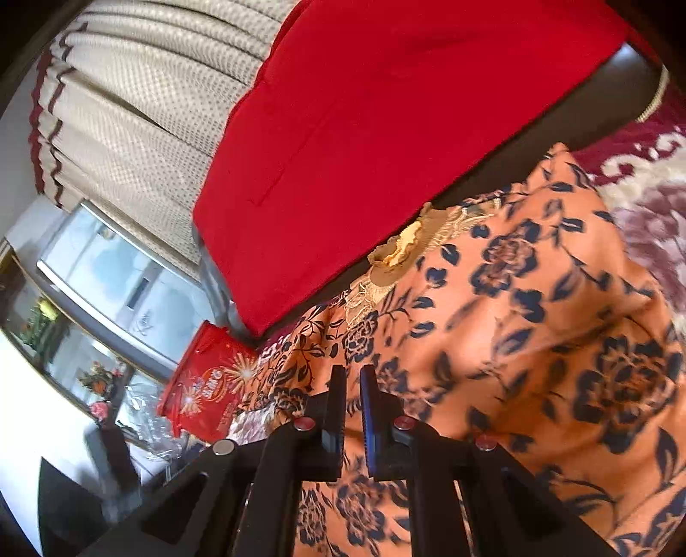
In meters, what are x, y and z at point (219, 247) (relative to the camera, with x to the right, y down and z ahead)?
(-0.418, -0.176, 0.774)

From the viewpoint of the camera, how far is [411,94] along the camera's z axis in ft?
0.963

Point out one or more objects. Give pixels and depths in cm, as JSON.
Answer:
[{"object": "cream rosette", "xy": [399, 253], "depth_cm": 33.9}]

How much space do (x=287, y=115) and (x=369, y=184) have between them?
25.8cm

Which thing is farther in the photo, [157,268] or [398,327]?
[157,268]

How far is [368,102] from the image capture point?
1.110ft

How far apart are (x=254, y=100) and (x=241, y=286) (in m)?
0.539

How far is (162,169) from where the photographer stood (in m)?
0.836

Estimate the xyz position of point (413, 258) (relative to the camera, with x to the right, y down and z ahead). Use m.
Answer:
(0.077, -0.052, 0.306)

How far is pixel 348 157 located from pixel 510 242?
1.062ft

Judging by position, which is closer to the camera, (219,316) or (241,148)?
(241,148)

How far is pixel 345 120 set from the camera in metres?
0.375

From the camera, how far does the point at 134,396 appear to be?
109.6 cm

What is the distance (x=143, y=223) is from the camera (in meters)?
1.091

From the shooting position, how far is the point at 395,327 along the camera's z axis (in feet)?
0.847

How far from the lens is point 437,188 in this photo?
1.095 feet

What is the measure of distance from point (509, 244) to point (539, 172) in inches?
3.77

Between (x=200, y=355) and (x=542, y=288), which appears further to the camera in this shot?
(x=200, y=355)
